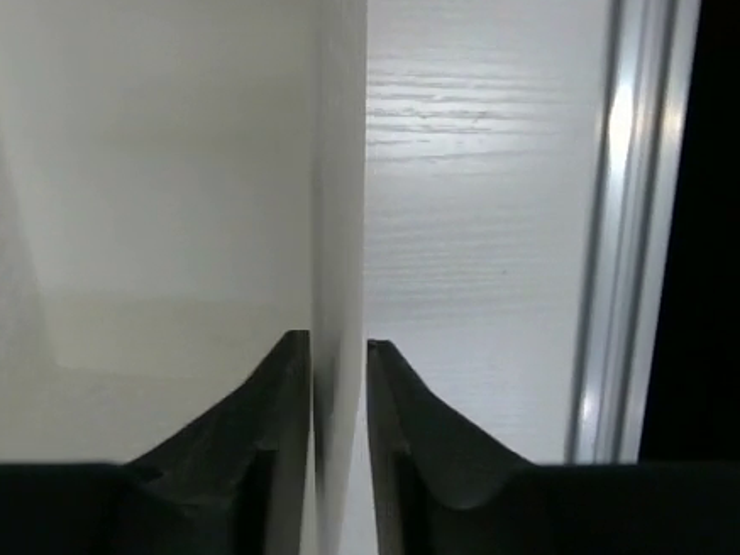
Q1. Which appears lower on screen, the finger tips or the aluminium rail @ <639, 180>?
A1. the finger tips

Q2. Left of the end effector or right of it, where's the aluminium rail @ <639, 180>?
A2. right

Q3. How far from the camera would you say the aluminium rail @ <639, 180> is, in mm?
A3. 267 mm

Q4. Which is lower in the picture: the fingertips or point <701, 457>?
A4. point <701, 457>

